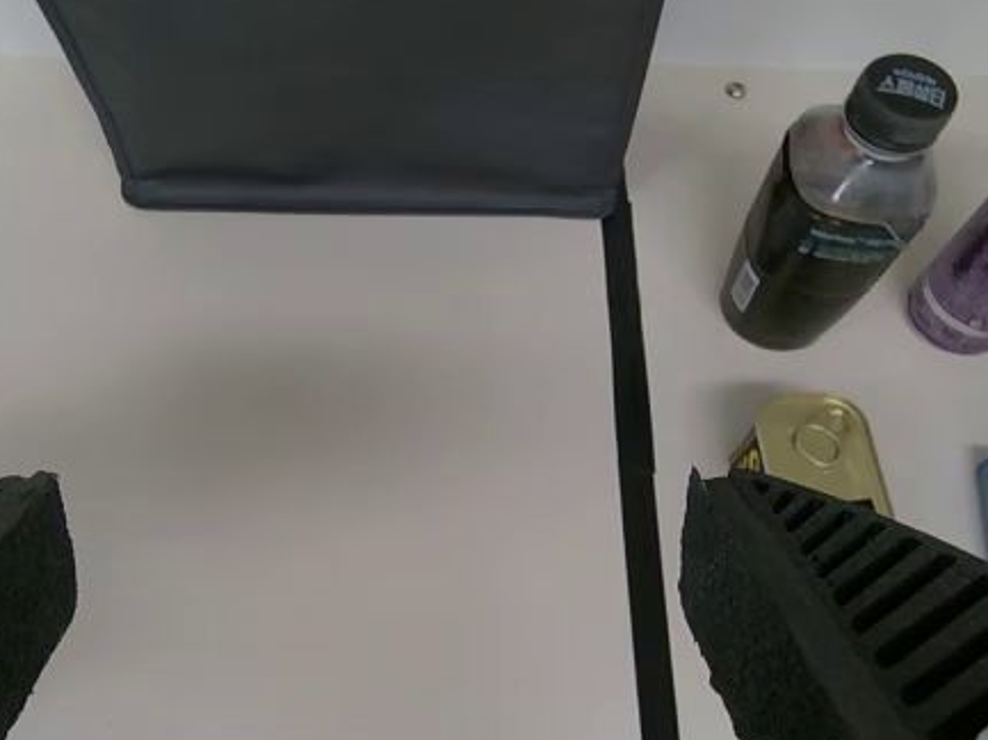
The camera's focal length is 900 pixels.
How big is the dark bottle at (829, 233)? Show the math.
True size ~ 15.9 cm
Opposite edges: (775, 348), (912, 59)
Size in the image = sqrt((912 - 775)**2 + (348 - 59)**2) = 320 px
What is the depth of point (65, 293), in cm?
51.4
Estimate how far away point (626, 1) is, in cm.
40.7
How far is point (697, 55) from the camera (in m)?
0.591
